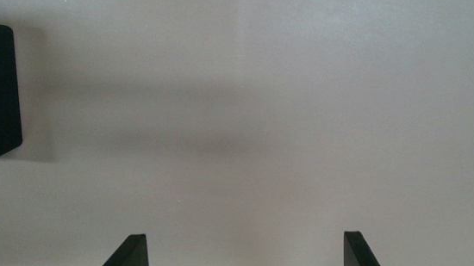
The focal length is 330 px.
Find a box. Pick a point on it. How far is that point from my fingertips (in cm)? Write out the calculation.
Where the fingertips would meet: at (246, 238), depth ≈ 16.4 cm
Box: at (4, 89), depth ≈ 57.7 cm
Forward = object depth - fingertip depth = 57.7 - 16.4 = 41.3 cm
Right of the fingertips ≈ -45.0 cm
Down from the fingertips ≈ -10.8 cm
Straight-line distance = √(forward² + right² + down²) = √(41.3² + (-45.0)² + (-10.8)²) = 62.0 cm
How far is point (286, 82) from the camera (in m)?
0.592
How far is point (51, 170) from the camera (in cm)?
65.5
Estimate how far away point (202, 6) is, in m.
0.568
